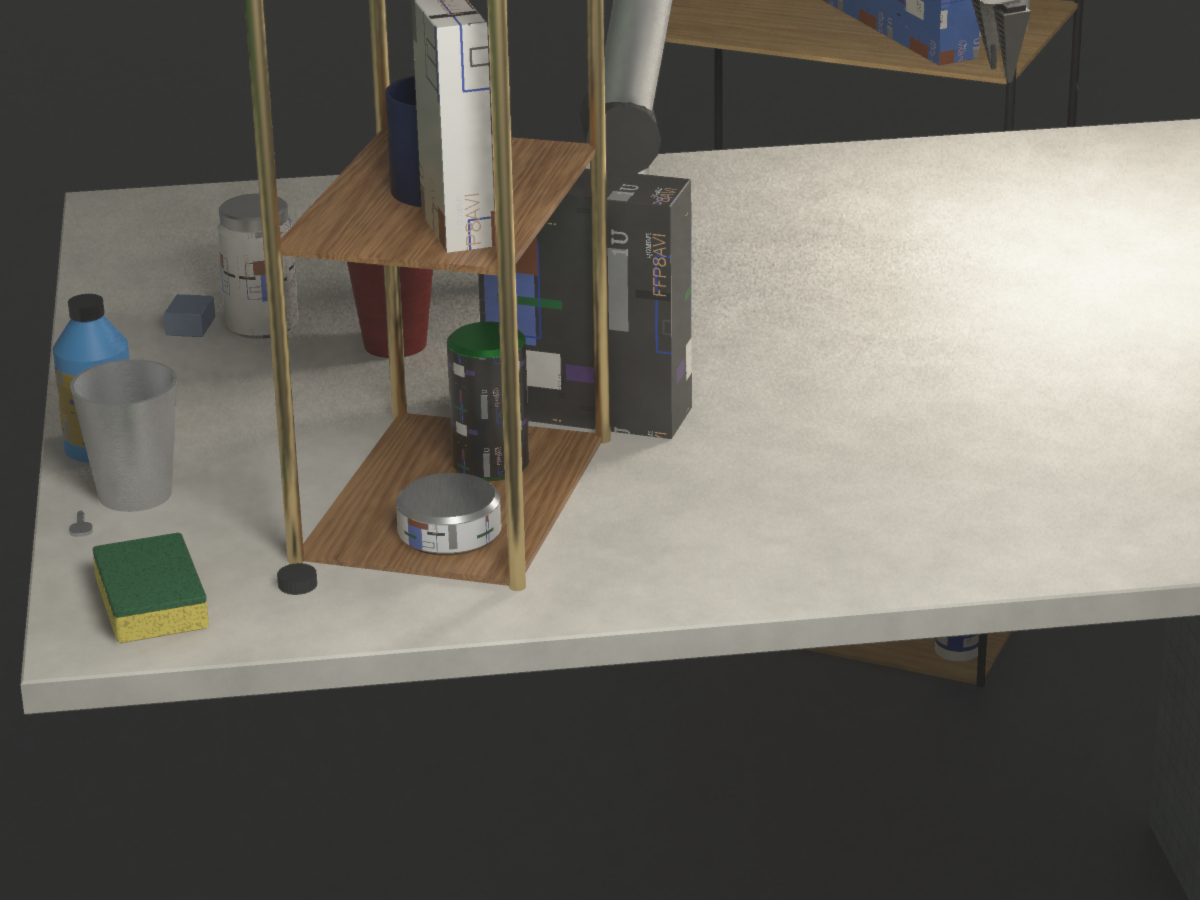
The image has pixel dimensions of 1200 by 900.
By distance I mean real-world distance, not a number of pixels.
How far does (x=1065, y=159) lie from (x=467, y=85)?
1.122 m

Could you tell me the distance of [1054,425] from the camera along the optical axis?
2.511 metres

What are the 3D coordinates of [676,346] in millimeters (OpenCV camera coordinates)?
(66, -89, 2475)

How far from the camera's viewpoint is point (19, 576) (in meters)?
4.231

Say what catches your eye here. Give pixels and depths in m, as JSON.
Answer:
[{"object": "cup", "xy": [128, 430], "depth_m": 2.353}, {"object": "can", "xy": [448, 514], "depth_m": 2.299}]

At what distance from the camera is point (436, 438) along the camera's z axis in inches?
98.28

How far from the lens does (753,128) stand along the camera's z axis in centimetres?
582.0

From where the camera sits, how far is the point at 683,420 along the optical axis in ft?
8.299

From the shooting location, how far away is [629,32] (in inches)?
104.69

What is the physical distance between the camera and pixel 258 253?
2.655 meters

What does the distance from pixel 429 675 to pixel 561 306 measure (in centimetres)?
41.3

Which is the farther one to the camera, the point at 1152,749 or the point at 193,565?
the point at 1152,749

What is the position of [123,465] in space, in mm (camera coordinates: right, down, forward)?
(-395, 13, 2372)

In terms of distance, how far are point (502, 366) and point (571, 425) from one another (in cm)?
34.8

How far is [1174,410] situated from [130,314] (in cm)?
98.9

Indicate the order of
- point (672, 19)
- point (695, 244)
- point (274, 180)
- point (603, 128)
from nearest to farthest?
point (274, 180) → point (603, 128) → point (695, 244) → point (672, 19)

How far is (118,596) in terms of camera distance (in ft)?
7.263

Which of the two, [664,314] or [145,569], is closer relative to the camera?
[145,569]
